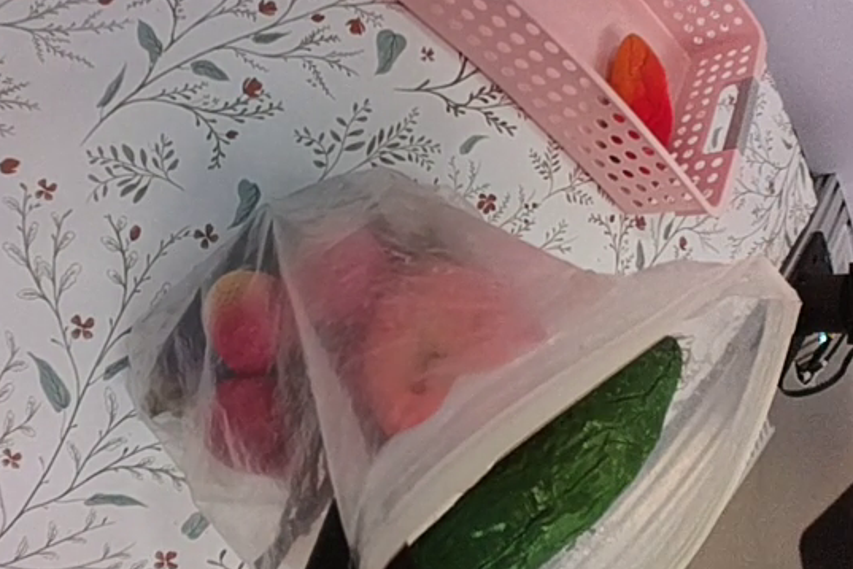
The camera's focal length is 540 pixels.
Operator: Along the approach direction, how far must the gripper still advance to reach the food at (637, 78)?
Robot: 29.8 cm
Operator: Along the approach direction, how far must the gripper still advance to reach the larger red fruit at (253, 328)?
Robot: 9.8 cm
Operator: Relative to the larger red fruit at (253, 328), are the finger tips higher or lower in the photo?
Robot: lower
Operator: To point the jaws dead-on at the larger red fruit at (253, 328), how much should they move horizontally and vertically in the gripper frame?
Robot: 3.9 cm left, then 2.4 cm down
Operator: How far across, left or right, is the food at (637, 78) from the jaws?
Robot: 19.9 cm right
